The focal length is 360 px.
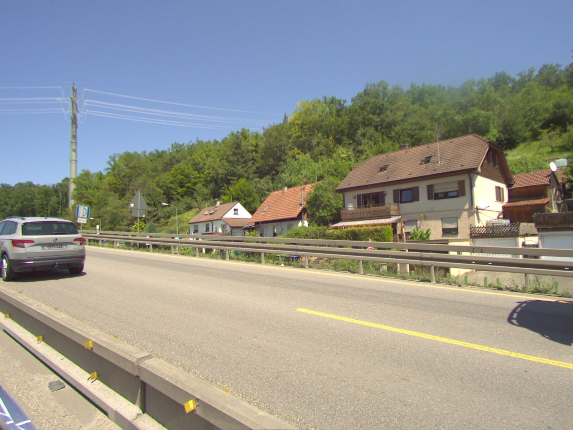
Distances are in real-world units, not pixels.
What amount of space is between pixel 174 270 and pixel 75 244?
328cm

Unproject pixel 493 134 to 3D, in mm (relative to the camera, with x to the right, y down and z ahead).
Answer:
(35045, -13287, 61436)

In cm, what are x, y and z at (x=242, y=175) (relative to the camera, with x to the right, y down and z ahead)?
(-958, -837, 7783)

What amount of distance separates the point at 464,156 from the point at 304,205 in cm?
1816

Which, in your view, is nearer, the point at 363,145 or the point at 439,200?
the point at 439,200

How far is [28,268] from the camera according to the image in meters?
7.37

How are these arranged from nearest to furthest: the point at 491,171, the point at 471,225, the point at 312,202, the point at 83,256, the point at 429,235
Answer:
the point at 83,256, the point at 471,225, the point at 429,235, the point at 491,171, the point at 312,202

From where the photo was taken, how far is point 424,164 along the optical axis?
104 feet

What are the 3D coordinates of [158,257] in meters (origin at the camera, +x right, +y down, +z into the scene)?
(-5.52, 1.78, 15.23)

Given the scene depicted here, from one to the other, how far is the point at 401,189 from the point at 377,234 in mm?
5579

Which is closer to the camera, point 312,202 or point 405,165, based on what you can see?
point 405,165

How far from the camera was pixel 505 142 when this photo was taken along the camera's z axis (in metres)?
62.2

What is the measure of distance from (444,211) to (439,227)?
122cm

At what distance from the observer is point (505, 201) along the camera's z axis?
107 feet

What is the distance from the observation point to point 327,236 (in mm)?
31887

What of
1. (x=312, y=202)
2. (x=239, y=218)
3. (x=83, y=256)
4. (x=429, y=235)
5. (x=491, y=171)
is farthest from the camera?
(x=239, y=218)

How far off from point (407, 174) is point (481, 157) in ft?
19.0

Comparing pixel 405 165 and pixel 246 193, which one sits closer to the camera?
pixel 405 165

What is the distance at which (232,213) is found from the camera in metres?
58.3

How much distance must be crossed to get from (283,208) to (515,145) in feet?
143

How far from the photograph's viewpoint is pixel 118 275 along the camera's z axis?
32.2ft

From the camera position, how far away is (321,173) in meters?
55.9

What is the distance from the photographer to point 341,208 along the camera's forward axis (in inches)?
1540
